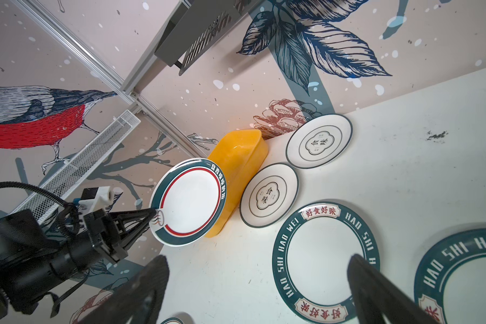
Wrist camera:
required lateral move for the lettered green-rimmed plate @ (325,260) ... right
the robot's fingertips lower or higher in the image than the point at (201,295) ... higher
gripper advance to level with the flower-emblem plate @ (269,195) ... 0.33 m
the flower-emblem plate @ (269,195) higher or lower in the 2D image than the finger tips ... higher
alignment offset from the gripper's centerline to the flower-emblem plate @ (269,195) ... 0.03 m right / 0.21 m down
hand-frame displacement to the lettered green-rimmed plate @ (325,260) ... 0.12 m right / 0.19 m down / 0.14 m forward
